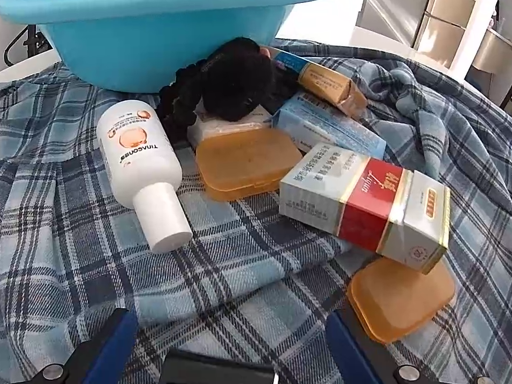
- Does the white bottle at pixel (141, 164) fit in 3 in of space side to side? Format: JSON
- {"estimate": true}
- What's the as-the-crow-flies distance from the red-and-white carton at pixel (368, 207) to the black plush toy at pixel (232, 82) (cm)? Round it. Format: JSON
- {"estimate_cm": 11}
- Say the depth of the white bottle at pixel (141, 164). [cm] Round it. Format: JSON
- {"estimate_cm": 14}
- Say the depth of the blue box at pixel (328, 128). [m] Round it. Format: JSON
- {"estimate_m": 0.17}
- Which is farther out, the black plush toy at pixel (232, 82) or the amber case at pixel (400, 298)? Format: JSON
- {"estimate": "black plush toy"}
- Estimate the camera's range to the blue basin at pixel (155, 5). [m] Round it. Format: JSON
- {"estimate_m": 0.11}
